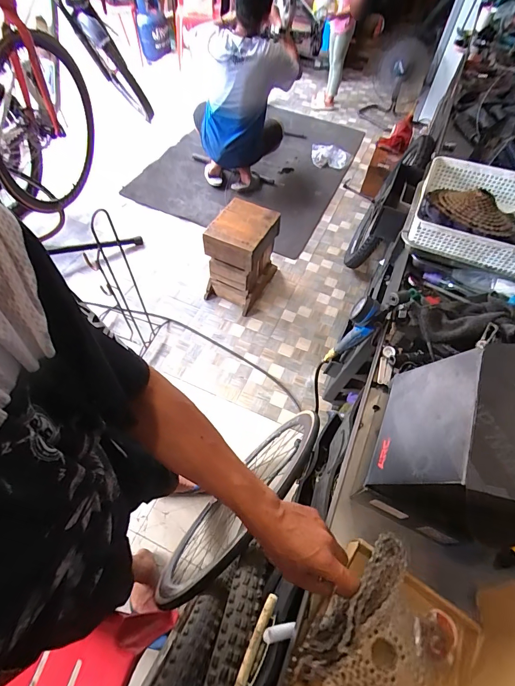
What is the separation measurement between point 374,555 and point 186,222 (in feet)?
6.502

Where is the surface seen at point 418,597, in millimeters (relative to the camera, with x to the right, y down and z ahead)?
(229, 361, 496)

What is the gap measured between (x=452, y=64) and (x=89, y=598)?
2.957 m

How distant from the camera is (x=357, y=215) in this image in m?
2.198

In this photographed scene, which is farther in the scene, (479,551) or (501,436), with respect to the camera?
(479,551)

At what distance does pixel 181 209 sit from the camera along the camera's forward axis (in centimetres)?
214.9

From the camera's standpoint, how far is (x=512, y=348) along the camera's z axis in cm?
44.9

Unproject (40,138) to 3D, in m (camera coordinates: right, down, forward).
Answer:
(-0.908, -0.854, 1.460)

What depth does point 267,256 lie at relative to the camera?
1.822 metres

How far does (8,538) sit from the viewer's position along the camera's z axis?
0.255 m

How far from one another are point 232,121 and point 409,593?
2.023 meters

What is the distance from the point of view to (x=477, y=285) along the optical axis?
2.533 ft

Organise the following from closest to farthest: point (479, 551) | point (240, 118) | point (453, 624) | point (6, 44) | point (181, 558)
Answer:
point (453, 624), point (479, 551), point (181, 558), point (6, 44), point (240, 118)

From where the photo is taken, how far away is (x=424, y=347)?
720 millimetres

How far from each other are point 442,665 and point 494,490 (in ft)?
0.912

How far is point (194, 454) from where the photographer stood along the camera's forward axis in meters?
0.431

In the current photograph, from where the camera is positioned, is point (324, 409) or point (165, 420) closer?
point (165, 420)

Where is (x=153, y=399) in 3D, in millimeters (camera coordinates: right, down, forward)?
(-124, 68, 416)

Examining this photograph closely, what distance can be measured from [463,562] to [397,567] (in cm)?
16.4

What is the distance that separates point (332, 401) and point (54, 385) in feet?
4.450

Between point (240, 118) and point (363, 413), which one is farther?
point (240, 118)

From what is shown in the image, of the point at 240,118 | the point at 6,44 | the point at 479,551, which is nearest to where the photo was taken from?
the point at 479,551

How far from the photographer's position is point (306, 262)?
2029 millimetres
